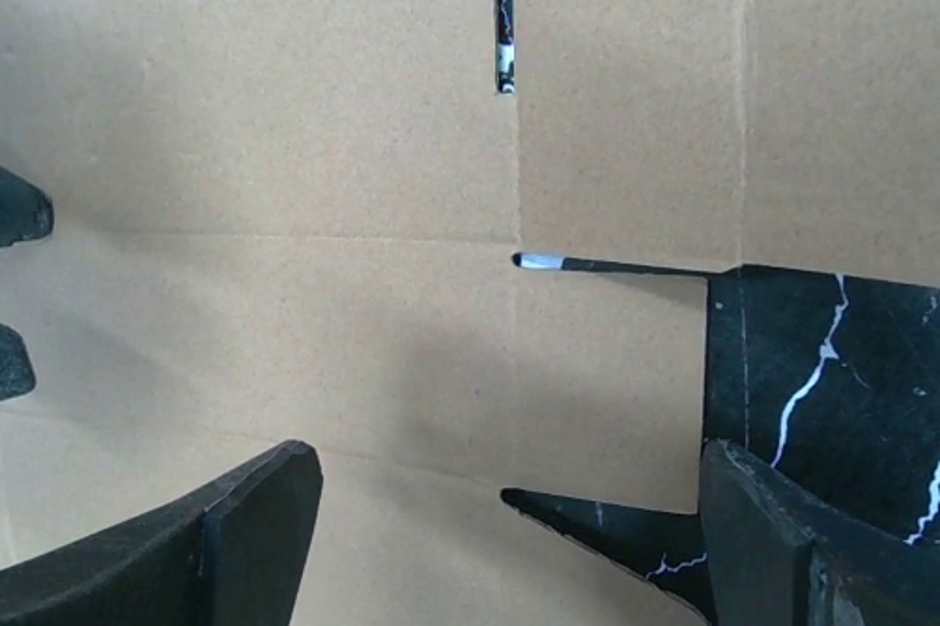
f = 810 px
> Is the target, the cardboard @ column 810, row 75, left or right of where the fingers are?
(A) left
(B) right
B
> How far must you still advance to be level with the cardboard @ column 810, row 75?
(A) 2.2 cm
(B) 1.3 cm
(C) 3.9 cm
C
